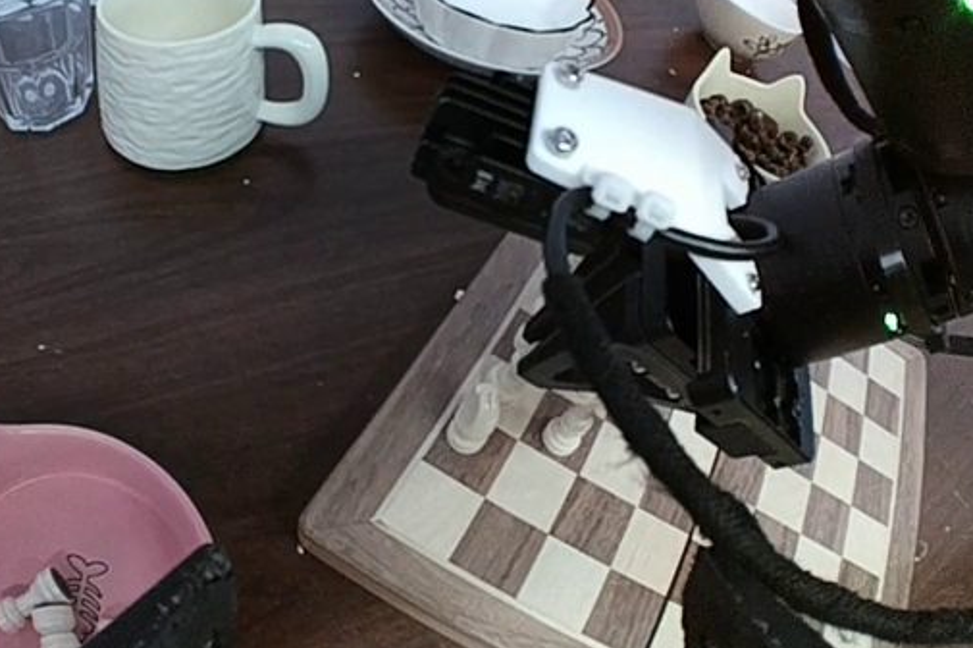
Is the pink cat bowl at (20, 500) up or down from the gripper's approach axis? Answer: Down.
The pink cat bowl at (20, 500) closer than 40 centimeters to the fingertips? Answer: Yes.
